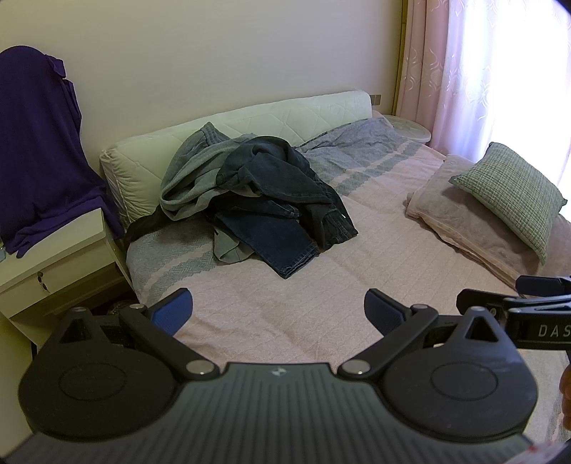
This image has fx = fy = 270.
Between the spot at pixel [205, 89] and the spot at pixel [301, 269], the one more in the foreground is the spot at pixel [301, 269].
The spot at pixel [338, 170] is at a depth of 110.5 centimetres.
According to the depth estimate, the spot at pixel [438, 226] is 85.7 centimetres from the camera.
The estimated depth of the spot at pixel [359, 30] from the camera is 121.0 centimetres.
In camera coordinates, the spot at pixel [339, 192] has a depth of 102.4 centimetres.
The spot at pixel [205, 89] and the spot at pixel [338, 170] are 65.4 centimetres apart.
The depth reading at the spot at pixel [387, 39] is 136.3 centimetres.
